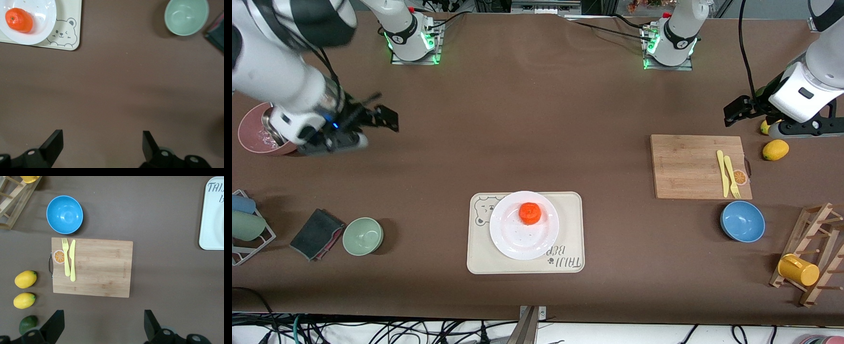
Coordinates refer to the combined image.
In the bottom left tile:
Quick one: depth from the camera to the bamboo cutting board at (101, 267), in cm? It's 55.0 cm away.
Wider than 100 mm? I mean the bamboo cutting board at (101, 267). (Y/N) Y
